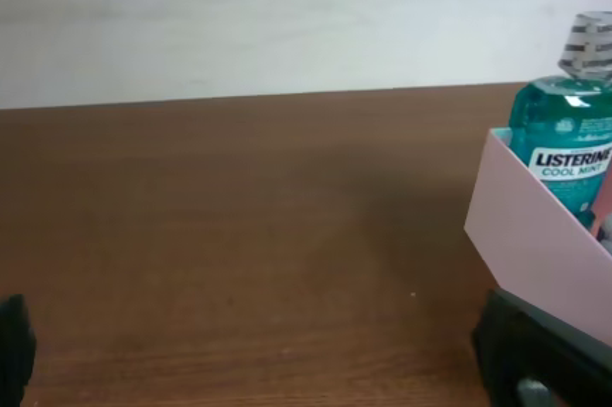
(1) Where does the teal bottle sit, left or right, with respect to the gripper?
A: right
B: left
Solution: A
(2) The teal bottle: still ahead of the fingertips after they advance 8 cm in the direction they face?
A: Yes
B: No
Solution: A
